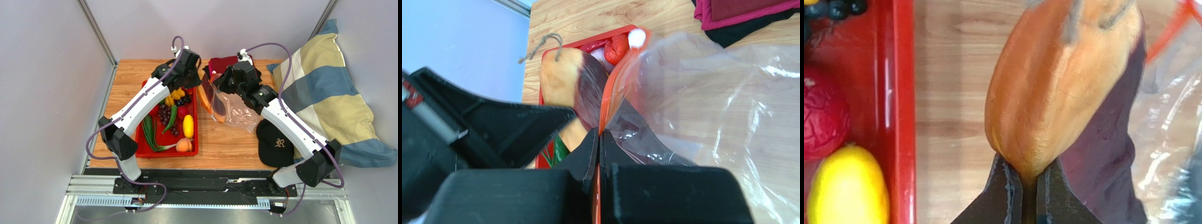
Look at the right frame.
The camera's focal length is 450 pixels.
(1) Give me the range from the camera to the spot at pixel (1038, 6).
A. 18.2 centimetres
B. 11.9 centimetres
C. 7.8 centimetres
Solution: B. 11.9 centimetres
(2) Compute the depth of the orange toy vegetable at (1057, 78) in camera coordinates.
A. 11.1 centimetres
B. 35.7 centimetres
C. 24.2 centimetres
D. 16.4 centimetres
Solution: A. 11.1 centimetres
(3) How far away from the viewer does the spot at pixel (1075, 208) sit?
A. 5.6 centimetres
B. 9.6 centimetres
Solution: B. 9.6 centimetres
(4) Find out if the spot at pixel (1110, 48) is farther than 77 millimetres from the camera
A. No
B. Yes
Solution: B. Yes
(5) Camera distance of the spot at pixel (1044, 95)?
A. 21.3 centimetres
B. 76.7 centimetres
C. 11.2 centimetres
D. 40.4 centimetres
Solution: C. 11.2 centimetres
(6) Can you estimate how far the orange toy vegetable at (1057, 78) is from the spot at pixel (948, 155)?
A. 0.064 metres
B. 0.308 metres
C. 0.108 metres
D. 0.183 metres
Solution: B. 0.308 metres
